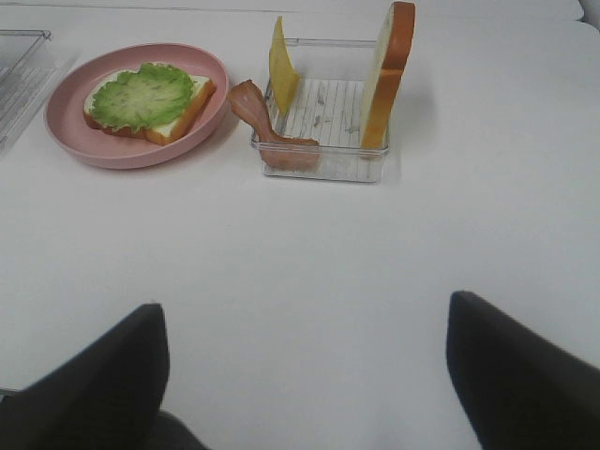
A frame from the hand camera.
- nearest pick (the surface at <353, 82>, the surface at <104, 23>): surface at <353, 82>
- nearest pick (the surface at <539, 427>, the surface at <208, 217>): surface at <539, 427>
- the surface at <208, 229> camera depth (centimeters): 44.1
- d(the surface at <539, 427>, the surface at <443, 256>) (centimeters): 33.2
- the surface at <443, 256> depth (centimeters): 41.0
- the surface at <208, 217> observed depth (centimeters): 45.0
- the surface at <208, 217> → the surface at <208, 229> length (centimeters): 1.4
